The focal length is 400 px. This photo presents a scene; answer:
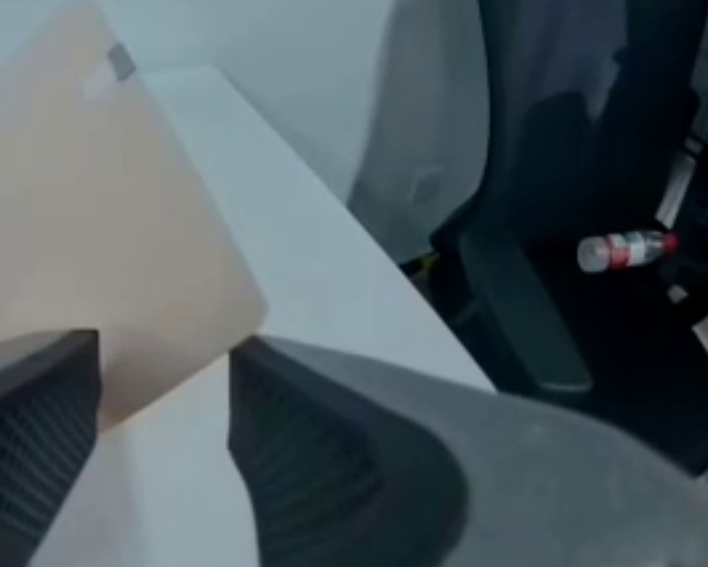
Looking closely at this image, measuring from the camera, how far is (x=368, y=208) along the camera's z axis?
1.03 meters

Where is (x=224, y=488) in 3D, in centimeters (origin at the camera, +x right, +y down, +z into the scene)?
(-5.3, 10.1, 19.5)

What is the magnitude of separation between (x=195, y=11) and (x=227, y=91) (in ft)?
0.47

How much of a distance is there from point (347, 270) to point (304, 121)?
1.664ft

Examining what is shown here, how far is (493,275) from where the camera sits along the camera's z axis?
0.52 meters

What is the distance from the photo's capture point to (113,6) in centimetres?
36.2

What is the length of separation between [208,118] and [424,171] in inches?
29.32

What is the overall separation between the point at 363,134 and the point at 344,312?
64.1cm

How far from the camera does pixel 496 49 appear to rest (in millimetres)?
596

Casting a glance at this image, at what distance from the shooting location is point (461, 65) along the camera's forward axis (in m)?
0.86

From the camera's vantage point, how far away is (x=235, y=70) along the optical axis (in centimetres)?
54.6

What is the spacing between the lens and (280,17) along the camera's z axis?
0.53m

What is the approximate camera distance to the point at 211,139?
36.5 cm

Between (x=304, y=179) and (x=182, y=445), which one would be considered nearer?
(x=182, y=445)

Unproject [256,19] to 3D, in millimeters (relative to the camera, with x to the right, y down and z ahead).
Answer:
(-116, -382, 504)

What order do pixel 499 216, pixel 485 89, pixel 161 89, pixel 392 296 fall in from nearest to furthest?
pixel 392 296
pixel 161 89
pixel 499 216
pixel 485 89

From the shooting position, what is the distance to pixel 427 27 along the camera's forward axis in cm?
72.4

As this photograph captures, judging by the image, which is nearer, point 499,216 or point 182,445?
point 182,445

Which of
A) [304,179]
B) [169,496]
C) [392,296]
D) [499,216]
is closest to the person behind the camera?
[169,496]

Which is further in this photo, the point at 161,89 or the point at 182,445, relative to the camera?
the point at 161,89

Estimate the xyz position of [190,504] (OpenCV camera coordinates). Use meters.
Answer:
(-0.066, 0.109, 0.186)

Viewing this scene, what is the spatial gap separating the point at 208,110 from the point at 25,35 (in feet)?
0.91

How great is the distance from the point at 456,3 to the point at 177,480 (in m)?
0.88
